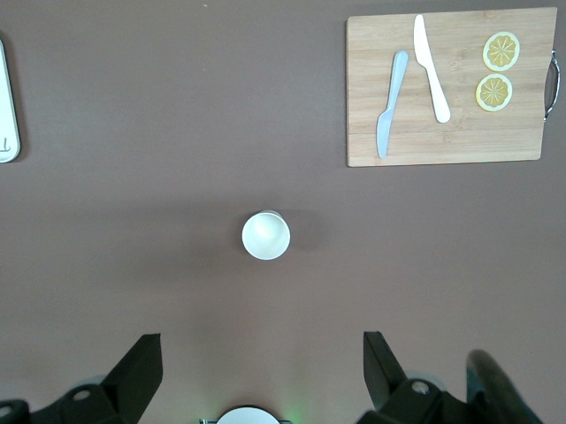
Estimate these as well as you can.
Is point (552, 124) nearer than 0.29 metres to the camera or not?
no
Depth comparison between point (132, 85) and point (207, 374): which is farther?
Point (207, 374) is further away.
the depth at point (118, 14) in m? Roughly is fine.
I'd say 0.56 metres.
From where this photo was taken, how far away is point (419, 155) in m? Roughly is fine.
Approximately 0.58 metres.
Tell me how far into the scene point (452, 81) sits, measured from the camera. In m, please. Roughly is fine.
It's 0.56 metres away.
